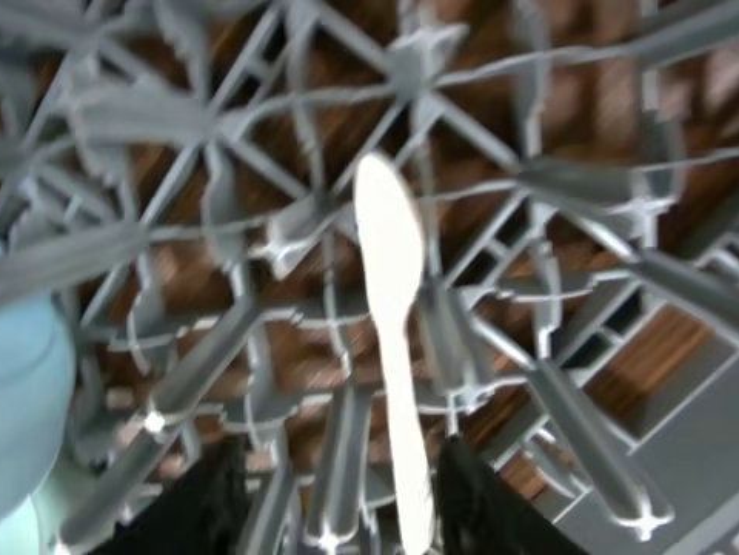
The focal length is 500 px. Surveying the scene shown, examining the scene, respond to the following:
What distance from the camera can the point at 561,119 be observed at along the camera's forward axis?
17.2cm

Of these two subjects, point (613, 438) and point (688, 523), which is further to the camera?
point (688, 523)

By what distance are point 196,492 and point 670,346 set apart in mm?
190

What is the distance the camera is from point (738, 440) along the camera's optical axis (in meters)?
0.204

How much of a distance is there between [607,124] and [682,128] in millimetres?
27

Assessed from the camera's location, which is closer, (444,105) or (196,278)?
(444,105)

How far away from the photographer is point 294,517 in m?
0.215

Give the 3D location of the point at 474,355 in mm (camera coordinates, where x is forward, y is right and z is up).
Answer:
(134, 28, -21)

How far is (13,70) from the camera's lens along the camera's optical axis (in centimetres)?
17.4

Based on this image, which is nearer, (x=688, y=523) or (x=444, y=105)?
(x=444, y=105)

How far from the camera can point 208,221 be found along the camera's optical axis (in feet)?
0.574

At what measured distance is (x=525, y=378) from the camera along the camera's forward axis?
0.609ft

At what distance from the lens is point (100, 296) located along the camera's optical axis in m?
0.196

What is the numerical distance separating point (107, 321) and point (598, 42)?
0.209m

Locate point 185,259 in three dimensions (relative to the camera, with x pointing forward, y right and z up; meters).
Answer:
(0.197, -0.074, 0.007)

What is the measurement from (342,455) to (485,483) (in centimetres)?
8.2

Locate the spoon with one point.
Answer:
(393, 310)

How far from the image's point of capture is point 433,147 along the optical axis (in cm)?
17.2
